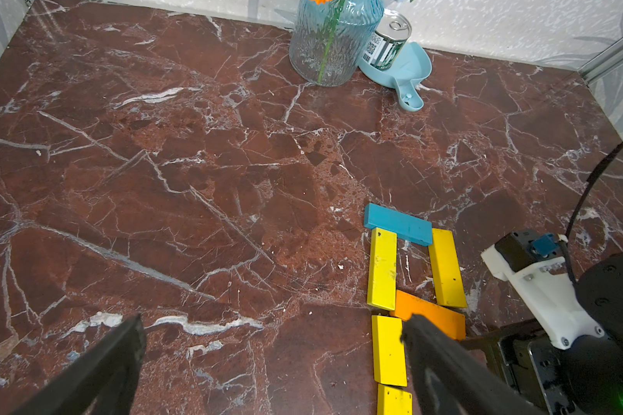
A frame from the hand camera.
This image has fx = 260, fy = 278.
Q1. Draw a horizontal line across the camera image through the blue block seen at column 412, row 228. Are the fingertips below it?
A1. Yes

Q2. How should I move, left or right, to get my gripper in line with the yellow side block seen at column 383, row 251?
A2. Right

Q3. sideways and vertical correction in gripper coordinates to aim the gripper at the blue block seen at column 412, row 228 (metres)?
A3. Right 0.184 metres and down 0.122 metres

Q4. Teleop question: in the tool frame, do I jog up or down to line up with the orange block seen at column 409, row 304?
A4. Down

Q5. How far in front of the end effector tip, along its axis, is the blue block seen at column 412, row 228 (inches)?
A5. 8.7 inches

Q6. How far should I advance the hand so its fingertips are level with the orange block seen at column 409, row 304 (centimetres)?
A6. 15.0 centimetres

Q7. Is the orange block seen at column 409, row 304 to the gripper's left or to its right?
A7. Right

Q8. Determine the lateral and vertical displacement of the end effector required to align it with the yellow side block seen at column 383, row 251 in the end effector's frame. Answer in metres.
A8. Right 0.137 metres and down 0.134 metres

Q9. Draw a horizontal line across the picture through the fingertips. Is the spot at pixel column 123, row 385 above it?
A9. No

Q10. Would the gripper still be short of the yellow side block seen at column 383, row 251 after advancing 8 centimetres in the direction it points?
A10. Yes

